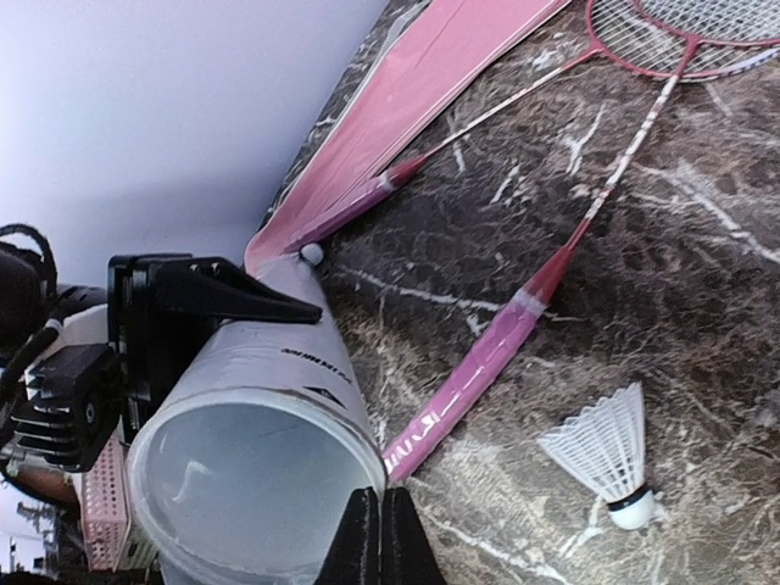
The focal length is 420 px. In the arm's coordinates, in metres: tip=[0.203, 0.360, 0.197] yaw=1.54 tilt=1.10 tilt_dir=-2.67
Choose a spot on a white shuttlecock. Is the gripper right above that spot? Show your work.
White shuttlecock: at (597, 445)
Going straight down, the gripper lands at: (574, 479)
Gap right in the image ≈ 0.017 m
Gap up in the image ≈ 0.017 m
Image right, in the arm's axes = (cos(yaw), sin(yaw)) = (cos(1.54), sin(1.54)) = (0.031, 1.000)
Image up, in the arm's axes = (-sin(yaw), cos(yaw)) = (-1.000, 0.031)
Move = gap right · image right + gap up · image up = 0.017 · (0.031, 1.000) + 0.017 · (-1.000, 0.031) = (-0.016, 0.018) m
New position = tip + move = (0.203, 0.360) + (-0.016, 0.018) = (0.187, 0.378) m
Length of the move = √((-0.016)² + 0.018²) = 0.024 m
Lined up (within 0.02 m)? 0.024 ≥ 0.02, so no
